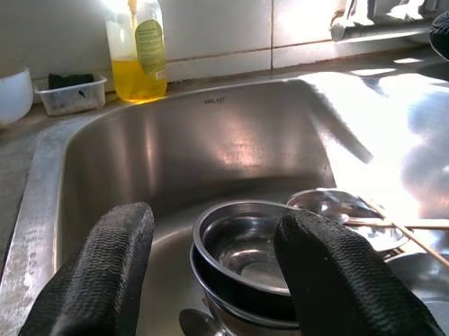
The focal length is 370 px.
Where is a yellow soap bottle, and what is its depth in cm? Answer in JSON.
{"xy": [134, 25], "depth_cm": 43.6}
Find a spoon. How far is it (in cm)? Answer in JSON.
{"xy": [206, 334], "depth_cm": 35.9}
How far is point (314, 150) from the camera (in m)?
0.555
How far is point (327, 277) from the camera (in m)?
0.072
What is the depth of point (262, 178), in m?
0.561
